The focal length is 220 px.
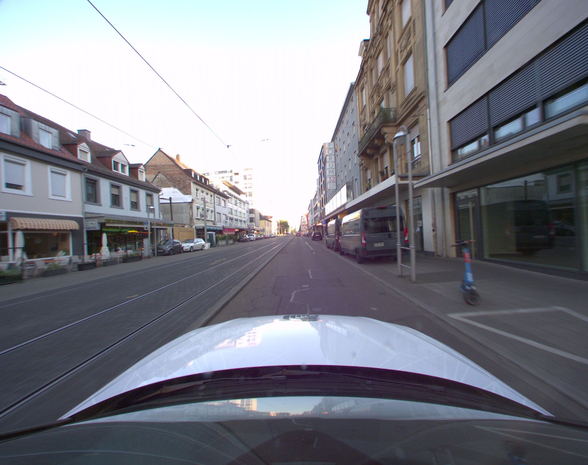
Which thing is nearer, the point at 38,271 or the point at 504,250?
the point at 504,250

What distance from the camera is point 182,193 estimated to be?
114 ft

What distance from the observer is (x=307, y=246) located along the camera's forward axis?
949 inches

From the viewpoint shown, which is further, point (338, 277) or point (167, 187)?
point (167, 187)

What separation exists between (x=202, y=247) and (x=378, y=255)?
78.3 ft

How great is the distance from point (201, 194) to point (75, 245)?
22579 millimetres

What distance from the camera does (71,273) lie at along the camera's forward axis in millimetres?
11413

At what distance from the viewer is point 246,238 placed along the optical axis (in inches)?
2026

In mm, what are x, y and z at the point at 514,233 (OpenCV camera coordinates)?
(9348, 121, 9515)

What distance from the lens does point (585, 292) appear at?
4.41 meters

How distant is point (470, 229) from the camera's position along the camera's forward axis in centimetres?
977

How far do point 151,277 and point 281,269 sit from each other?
4879mm

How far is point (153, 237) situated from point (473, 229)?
29279mm

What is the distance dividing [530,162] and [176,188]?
127ft

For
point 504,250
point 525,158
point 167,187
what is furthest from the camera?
point 167,187

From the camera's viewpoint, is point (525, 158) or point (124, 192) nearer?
point (525, 158)

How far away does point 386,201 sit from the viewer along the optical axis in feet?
52.8

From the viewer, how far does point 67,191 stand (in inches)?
626

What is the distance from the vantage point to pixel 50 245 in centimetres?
1650

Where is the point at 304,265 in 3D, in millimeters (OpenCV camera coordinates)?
(278, 1561, 10221)

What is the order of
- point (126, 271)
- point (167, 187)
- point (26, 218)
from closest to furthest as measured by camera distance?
point (126, 271) < point (26, 218) < point (167, 187)

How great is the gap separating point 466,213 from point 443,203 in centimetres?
101

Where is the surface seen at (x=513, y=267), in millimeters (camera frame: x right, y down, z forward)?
(6854, 1123, 6989)
